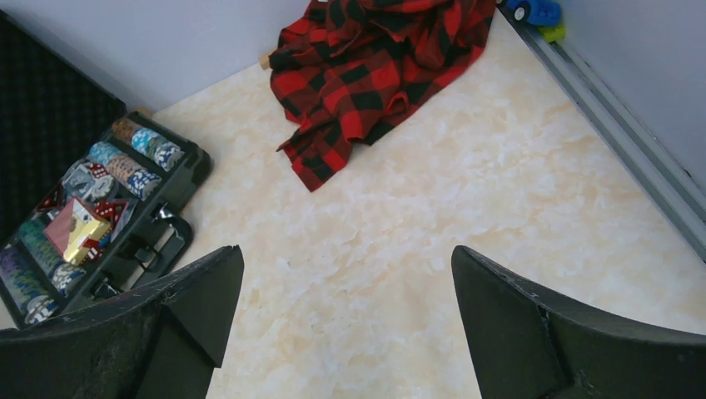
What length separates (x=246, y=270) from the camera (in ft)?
1.484

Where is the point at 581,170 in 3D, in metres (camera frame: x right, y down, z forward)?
(0.236, -0.032, 0.369)

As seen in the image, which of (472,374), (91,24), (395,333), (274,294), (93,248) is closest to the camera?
(472,374)

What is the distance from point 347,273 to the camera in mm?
405

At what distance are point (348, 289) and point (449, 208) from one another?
143mm

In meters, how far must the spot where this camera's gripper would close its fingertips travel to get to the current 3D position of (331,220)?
0.295

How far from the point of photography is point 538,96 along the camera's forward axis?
1.390ft

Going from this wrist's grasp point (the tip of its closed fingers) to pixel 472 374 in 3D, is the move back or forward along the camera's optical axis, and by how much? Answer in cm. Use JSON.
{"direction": "forward", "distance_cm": 17.3}

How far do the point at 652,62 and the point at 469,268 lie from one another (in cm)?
39.7

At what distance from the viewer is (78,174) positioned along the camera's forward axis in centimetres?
56.0

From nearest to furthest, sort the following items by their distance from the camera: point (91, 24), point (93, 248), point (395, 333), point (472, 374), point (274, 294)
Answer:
point (472, 374), point (395, 333), point (274, 294), point (93, 248), point (91, 24)

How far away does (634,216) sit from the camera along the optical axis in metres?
0.334

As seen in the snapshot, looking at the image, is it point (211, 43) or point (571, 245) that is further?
point (211, 43)

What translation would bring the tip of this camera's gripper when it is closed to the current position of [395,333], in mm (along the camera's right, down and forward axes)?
(46, 112, 211)

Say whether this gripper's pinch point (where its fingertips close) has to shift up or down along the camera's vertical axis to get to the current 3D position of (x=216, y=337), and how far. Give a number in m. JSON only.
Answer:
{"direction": "down", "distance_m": 0.025}

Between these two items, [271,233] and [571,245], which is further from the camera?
[271,233]

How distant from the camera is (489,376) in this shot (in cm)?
10.8

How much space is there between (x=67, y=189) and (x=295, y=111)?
38.0cm

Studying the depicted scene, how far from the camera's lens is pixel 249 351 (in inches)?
15.87

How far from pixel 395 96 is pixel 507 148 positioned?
15.3 cm

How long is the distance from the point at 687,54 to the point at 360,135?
32.1 centimetres

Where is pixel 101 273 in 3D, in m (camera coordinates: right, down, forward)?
(-0.329, 0.093, 0.466)

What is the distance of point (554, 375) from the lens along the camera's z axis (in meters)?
0.073

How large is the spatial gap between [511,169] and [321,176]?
229 millimetres

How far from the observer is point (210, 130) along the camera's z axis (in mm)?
602

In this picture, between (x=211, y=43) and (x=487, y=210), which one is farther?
(x=211, y=43)

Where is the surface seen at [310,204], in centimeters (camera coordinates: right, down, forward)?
(-5.5, 0.3, 46.5)
